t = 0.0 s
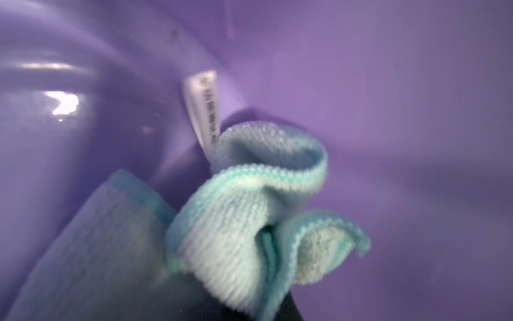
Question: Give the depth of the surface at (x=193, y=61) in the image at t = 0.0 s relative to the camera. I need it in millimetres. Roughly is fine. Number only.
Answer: 73

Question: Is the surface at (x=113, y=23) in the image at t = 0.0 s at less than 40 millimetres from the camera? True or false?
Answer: false

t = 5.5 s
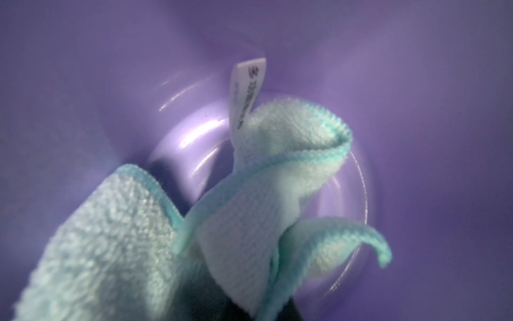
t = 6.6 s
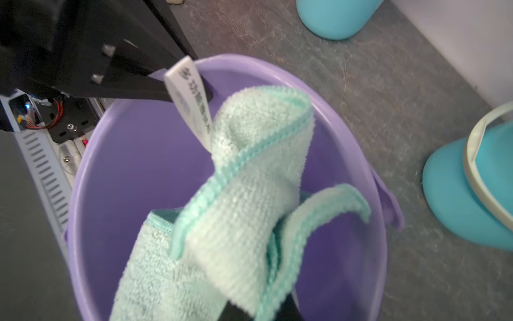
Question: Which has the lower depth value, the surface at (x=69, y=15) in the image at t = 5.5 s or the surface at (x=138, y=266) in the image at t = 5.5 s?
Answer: surface at (x=69, y=15) in the image at t = 5.5 s

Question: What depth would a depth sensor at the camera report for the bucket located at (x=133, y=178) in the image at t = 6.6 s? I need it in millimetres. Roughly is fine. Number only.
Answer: 152

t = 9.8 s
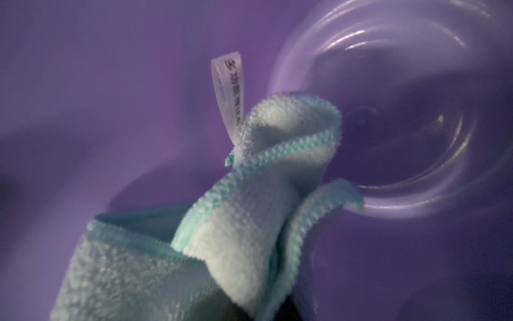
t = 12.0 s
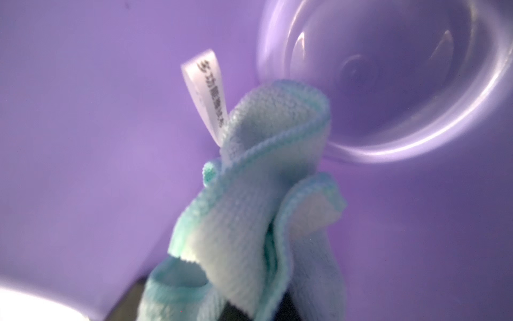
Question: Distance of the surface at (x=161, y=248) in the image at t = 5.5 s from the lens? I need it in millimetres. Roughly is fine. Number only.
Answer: 79

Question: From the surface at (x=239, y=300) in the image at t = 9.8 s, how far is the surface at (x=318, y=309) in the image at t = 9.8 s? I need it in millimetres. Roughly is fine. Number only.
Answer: 113

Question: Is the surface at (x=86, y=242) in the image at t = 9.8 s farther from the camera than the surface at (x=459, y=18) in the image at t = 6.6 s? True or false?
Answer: false

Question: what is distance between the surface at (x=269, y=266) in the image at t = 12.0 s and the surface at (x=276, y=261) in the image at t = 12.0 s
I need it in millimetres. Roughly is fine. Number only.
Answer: 3

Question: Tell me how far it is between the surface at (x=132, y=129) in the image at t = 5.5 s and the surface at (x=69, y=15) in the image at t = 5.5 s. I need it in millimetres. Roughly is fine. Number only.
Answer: 41

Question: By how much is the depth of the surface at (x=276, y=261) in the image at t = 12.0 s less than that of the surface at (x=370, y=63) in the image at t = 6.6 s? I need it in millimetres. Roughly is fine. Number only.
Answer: 276

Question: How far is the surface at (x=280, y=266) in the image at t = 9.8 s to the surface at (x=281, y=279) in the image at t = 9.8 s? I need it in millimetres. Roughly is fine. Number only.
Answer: 4

